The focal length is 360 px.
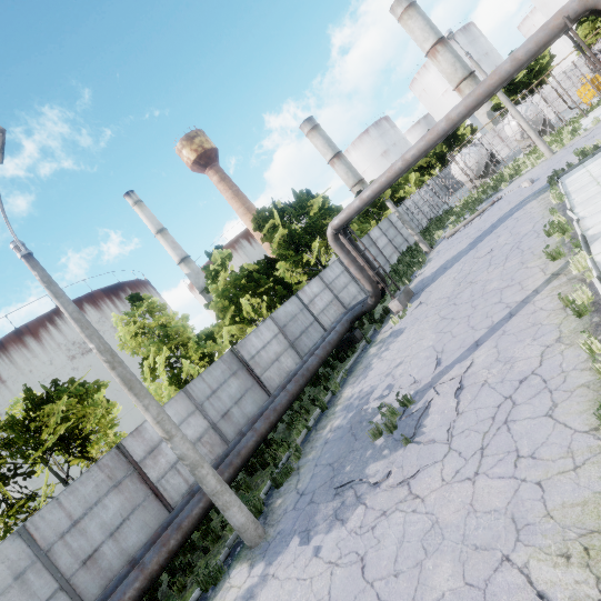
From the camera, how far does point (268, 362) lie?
17104 mm

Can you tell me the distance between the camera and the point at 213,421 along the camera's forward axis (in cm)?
1437

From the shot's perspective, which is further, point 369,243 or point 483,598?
point 369,243

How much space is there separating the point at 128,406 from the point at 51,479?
16.0m

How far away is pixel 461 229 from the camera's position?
22.9 m

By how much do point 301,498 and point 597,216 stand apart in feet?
37.0

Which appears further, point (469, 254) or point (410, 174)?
point (410, 174)

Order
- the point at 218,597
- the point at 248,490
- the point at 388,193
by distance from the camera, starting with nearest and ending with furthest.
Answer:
the point at 218,597, the point at 248,490, the point at 388,193

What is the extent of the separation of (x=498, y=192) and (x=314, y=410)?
71.8 feet

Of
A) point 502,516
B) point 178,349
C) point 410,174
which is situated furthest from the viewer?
point 410,174

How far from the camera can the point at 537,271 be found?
9969mm

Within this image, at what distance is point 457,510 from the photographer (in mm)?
5324

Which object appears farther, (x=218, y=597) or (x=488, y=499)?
(x=218, y=597)

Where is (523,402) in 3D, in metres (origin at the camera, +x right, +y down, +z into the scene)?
(3.82, 1.72, 6.13)

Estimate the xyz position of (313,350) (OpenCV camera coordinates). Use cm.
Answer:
(64, 225, 1665)

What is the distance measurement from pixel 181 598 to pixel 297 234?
63.4 feet

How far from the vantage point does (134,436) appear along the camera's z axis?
1247 centimetres

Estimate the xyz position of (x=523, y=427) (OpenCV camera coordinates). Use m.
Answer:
(3.53, 1.98, 5.70)

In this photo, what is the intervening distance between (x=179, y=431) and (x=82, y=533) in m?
5.22

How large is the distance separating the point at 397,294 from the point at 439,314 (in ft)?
15.4

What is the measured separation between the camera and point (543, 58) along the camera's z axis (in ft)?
141

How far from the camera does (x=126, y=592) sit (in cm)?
830

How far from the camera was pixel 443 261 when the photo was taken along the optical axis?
1915cm
